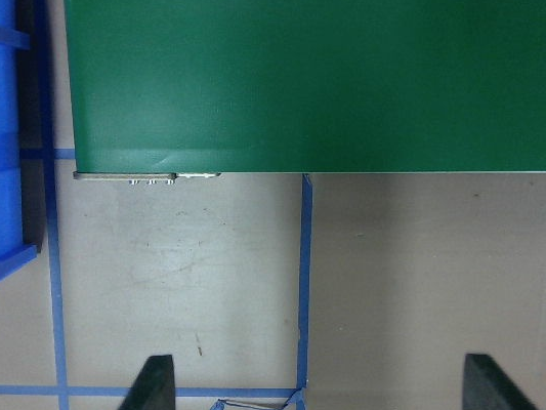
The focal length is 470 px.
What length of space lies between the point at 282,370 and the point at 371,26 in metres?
0.332

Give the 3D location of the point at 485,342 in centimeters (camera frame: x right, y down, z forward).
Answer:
(21.1, 13.7, 47.0)

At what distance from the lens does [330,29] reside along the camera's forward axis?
34.8 cm

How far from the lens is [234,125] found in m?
0.363

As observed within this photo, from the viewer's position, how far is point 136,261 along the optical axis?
457mm

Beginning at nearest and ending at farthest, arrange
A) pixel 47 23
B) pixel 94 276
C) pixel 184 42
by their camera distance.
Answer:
pixel 184 42 → pixel 47 23 → pixel 94 276

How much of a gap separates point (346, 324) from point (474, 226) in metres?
0.156

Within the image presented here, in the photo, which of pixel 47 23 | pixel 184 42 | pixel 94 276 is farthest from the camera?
pixel 94 276

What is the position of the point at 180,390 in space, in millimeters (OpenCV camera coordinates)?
(-92, 185, 482)

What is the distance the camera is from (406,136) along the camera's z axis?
362mm

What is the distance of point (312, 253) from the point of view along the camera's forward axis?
1.489ft

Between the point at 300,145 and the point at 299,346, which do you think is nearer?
the point at 300,145

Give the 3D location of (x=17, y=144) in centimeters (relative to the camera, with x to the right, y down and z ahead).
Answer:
(-22.6, -5.4, 42.5)

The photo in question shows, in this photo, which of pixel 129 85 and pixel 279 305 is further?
pixel 279 305

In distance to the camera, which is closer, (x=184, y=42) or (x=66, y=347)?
(x=184, y=42)

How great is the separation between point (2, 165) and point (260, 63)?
23.4 centimetres

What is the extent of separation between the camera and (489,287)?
0.458m

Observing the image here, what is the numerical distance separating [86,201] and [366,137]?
0.864ft

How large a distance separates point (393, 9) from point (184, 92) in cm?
16.8

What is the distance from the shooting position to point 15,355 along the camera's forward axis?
47.7cm

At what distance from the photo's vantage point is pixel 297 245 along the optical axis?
45.2cm

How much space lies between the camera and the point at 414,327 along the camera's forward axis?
1.533ft

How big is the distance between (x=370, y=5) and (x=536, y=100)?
148mm
